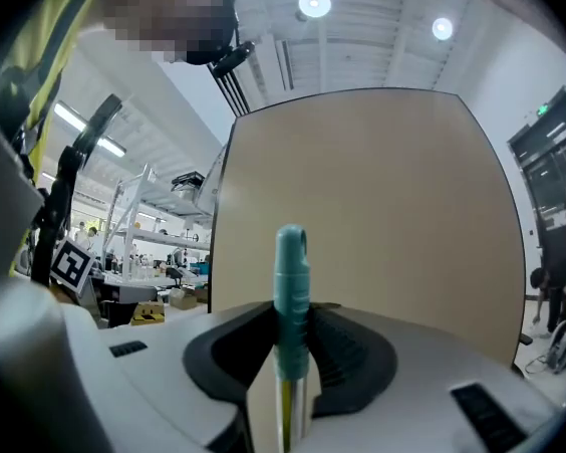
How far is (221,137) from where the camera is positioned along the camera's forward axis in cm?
165.3

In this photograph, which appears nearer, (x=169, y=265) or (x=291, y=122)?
(x=291, y=122)

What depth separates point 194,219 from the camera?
228.5 centimetres

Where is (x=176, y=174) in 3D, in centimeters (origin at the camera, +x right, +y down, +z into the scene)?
(-241.7, -117.5, 296.6)

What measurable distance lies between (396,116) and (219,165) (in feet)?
2.086

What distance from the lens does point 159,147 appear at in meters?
2.088

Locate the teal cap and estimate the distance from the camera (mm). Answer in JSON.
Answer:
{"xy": [292, 272], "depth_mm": 90}

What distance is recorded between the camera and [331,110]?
0.402 m

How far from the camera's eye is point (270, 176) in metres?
0.408

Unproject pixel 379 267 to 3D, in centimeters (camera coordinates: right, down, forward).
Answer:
(19.6, 8.4, 26.9)

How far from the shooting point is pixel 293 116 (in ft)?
1.457

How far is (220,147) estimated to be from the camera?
1.707 meters

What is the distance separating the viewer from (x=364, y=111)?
36.4 cm

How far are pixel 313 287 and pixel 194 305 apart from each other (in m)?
2.281

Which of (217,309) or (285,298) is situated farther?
(217,309)

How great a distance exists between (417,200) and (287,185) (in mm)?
317

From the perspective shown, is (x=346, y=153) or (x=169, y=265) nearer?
(x=346, y=153)

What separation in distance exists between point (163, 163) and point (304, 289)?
3.729 meters
